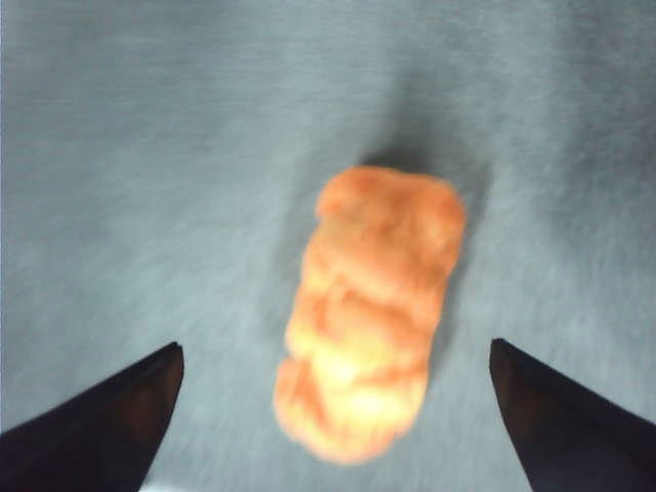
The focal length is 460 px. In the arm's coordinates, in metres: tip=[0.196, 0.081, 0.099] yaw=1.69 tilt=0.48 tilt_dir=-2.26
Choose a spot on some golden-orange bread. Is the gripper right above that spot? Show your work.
Golden-orange bread: pixel (383, 246)
Spot straight below the gripper: (373, 328)
Offset right in the picture ~ 0.001 m
Offset up in the picture ~ 0.028 m
Picture right, in the arm's axes = (cos(yaw), sin(yaw)) = (cos(1.69), sin(1.69)) = (-0.119, 0.993)
Picture up, in the arm's axes = (-sin(yaw), cos(yaw)) = (-0.993, -0.119)
Move = offset right * picture right + offset up * picture up = 0.001 * (-0.119, 0.993) + 0.028 * (-0.993, -0.119) = (-0.028, -0.002) m
Target = tip + move = (0.196, 0.081) + (-0.028, -0.002) = (0.168, 0.079) m
Length of the move = sqrt((-0.028)**2 + (-0.002)**2) = 0.028 m
Lined up (within 0.02 m)? 0.028 >= 0.02, so no
